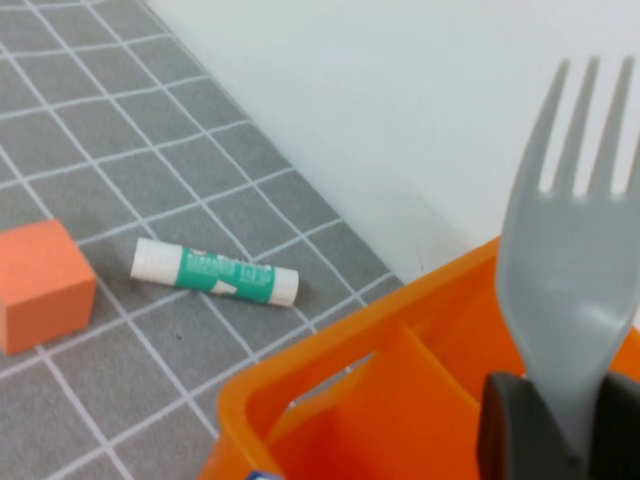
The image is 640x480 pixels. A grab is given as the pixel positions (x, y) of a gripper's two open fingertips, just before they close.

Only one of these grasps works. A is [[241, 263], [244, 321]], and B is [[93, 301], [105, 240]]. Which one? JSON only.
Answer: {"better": "A", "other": "misses"}

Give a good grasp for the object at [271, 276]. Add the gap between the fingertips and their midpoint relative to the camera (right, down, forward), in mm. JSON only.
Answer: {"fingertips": [[195, 248], [203, 318]], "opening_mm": 49, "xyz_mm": [-63, 14, 327]}

